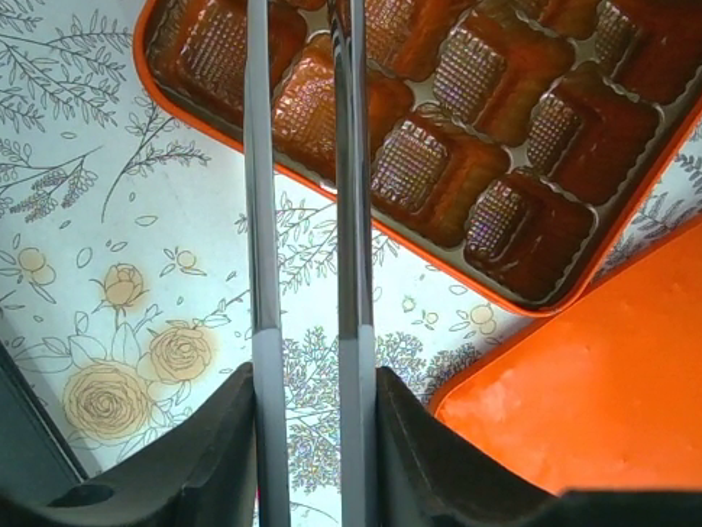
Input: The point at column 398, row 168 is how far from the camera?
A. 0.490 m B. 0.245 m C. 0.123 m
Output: B. 0.245 m
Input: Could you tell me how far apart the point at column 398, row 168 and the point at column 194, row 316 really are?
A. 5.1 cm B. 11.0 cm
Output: B. 11.0 cm
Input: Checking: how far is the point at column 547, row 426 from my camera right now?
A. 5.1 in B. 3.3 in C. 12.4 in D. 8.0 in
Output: C. 12.4 in
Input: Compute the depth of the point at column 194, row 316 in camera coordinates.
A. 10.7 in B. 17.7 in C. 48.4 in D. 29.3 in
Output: A. 10.7 in
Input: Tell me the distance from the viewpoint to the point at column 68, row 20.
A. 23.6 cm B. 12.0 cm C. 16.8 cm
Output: A. 23.6 cm
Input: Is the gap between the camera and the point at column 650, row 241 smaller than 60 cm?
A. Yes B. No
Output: A. Yes
